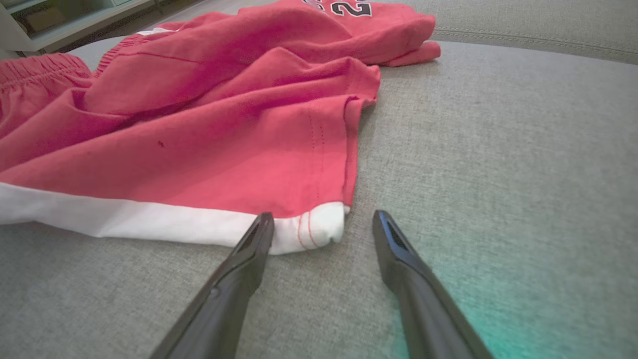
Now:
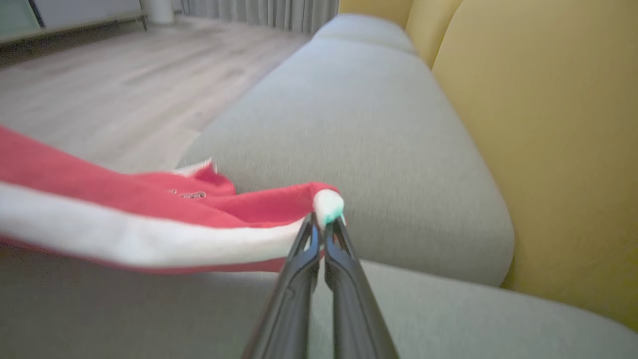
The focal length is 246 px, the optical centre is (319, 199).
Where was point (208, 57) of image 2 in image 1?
out of view
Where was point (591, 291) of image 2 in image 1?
out of view
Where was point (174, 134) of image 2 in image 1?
hidden
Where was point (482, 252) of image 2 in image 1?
out of view
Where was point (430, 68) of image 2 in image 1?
out of view
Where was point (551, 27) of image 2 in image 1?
out of view
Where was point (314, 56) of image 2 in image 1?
out of view
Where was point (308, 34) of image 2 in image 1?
out of view
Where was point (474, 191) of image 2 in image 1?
out of view
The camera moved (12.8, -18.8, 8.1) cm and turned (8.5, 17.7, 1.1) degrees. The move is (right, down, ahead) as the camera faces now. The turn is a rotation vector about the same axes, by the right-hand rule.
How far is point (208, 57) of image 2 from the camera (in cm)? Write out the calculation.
Match in image 1: out of view, so can't triangulate
Depth ≈ 181.8 cm
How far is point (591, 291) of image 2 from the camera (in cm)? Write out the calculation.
Match in image 1: out of view, so can't triangulate
Depth ≈ 30.4 cm
